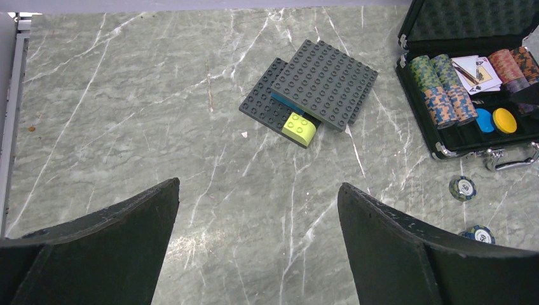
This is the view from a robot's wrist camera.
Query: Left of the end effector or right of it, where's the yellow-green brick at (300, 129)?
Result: The answer is right.
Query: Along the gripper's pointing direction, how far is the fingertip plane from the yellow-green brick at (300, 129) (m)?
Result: Estimated 0.217 m.
